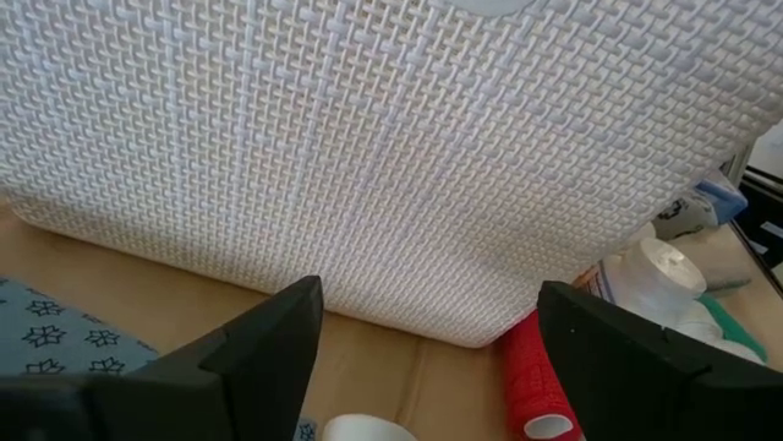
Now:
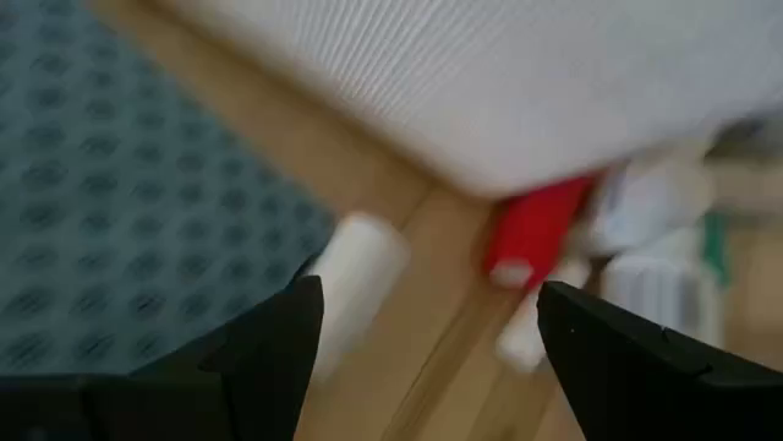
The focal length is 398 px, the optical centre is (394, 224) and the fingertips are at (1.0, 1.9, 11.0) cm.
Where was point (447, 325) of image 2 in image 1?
out of view
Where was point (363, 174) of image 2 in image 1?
[339, 360]
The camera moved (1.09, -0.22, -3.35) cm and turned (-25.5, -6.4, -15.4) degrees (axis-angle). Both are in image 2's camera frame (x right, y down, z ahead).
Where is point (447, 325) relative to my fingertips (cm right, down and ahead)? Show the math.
Match in image 1: out of view, so can't triangulate
Estimated depth ≈ 21.7 cm
Right of the camera = (x − centre x) × depth / focal length = (447 − 394) × 21.7 / 398 = 2.9 cm
Down from the camera = (y − centre y) × depth / focal length = (325 − 224) × 21.7 / 398 = 5.5 cm
From the fingertips = (right, down, depth) − fingertips = (2.9, 5.5, 21.7) − (1.0, 1.9, 11.0) = (1.9, 3.6, 10.7) cm
Between the fingers? no
